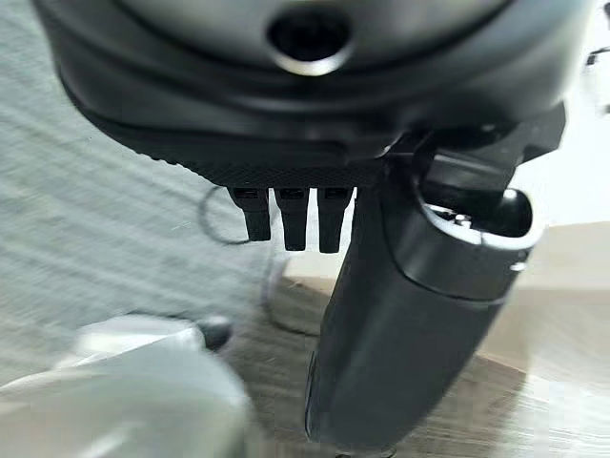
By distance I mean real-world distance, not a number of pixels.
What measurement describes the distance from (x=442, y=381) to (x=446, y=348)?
1.1 centimetres

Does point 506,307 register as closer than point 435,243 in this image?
No

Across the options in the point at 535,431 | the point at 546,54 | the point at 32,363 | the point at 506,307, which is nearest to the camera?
the point at 546,54

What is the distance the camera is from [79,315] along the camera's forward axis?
488mm

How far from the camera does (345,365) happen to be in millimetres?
69

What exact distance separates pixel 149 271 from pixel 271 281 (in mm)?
231

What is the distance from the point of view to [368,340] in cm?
6.4

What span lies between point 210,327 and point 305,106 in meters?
0.59

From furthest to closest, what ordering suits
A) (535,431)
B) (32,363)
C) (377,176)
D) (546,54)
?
(535,431), (32,363), (377,176), (546,54)

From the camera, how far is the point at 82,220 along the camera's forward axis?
49.3 centimetres

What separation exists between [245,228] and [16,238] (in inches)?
14.25

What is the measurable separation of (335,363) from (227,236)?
1.822 feet

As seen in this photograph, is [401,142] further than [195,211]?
No

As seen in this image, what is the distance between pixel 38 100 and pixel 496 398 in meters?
1.32

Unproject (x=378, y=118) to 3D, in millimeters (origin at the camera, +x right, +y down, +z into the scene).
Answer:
(10, -21, 50)

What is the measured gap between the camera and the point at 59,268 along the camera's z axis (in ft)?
1.57

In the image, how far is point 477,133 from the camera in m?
0.05

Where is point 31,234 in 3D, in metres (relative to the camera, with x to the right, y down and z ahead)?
(-0.465, -0.010, 0.464)

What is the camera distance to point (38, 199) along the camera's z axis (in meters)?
0.47

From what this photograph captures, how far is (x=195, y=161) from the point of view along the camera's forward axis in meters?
0.06

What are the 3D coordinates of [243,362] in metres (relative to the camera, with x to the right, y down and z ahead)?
(-0.154, 0.249, 0.591)

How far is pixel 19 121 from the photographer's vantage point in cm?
46.1

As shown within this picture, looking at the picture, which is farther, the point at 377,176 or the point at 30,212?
the point at 30,212
